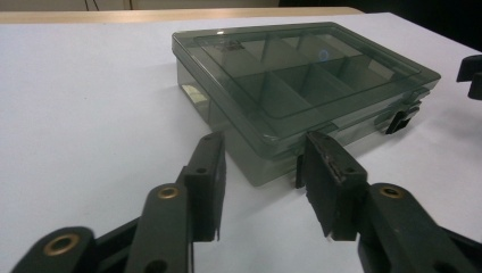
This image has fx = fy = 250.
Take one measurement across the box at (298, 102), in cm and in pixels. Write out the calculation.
True size ≈ 18.7 cm
Endpoints: (197, 109), (425, 94)
Size in the image = √((425 - 197)² + (109 - 94)²) = 228 px
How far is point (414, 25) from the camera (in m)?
0.513
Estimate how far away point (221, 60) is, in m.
0.178
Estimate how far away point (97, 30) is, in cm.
27.5
